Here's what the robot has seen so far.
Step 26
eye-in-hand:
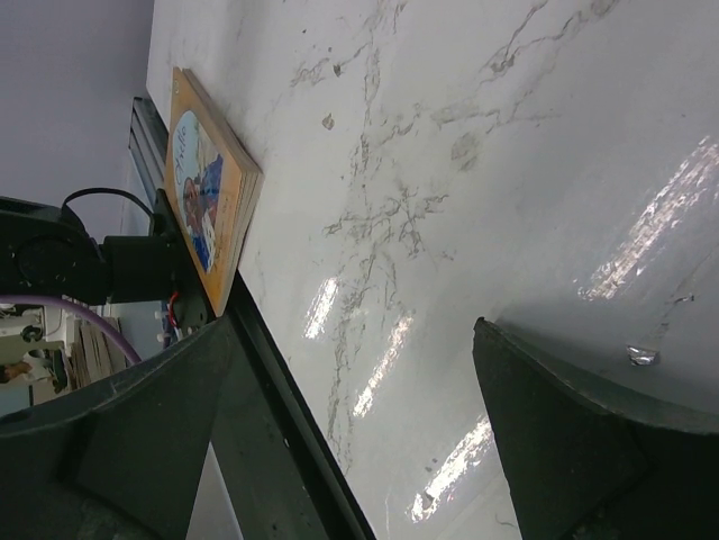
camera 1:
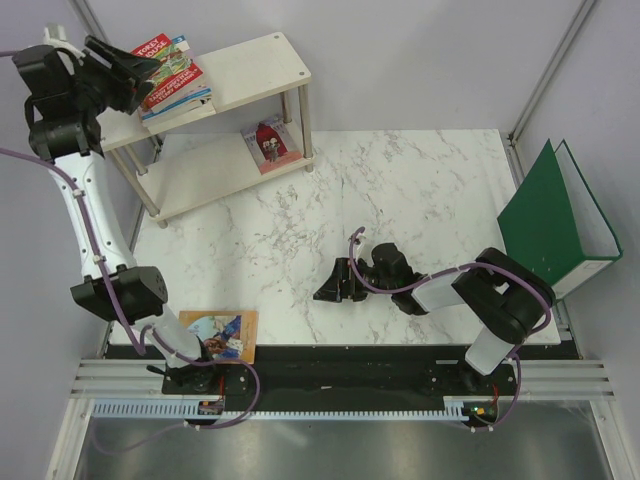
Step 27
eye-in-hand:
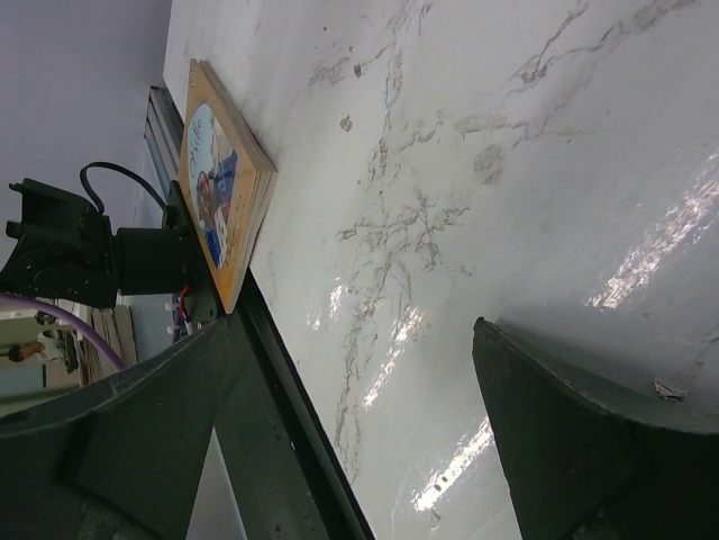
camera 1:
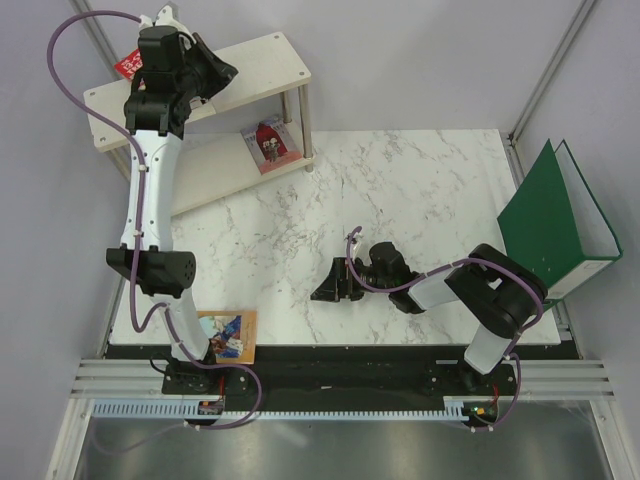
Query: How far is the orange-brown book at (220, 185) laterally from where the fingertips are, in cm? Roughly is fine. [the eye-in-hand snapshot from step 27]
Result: 11 cm left.
